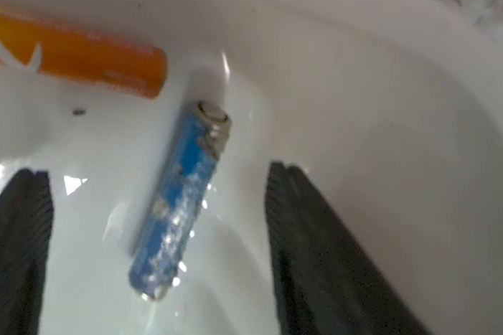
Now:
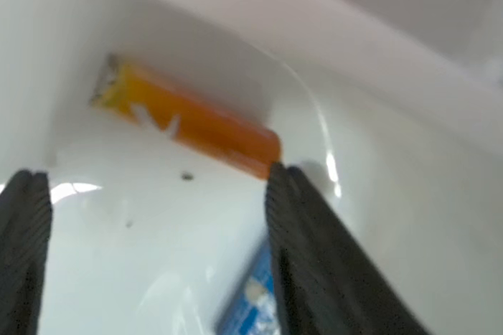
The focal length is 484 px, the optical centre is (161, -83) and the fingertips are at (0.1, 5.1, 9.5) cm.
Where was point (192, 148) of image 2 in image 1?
[62, 77]
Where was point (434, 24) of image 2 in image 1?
out of view
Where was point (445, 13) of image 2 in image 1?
out of view
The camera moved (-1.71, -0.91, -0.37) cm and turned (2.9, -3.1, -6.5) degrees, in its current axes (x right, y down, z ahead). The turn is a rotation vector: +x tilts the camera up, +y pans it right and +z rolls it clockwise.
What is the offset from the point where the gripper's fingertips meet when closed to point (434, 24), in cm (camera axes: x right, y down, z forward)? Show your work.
Same point in image 1: out of view, so can't triangulate
Depth ≈ 12.5 cm
Right of the camera ≈ 7.1 cm
Down from the camera ≈ 2.6 cm
From the fingertips = (right, down, depth) - fingertips = (7.1, 2.6, 12.5) - (0.1, 5.1, 9.5) = (7.0, -2.5, 3.0) cm
Would closing now pinch that exact spot? no
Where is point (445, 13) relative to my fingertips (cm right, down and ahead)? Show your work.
Same point in image 1: out of view, so can't triangulate
Depth ≈ 12.5 cm
Right of the camera ≈ 7.4 cm
Down from the camera ≈ 2.3 cm
From the fingertips = (right, down, depth) - fingertips = (7.4, 2.3, 12.5) - (0.1, 5.1, 9.5) = (7.3, -2.8, 3.0) cm
Would closing now pinch that exact spot? no
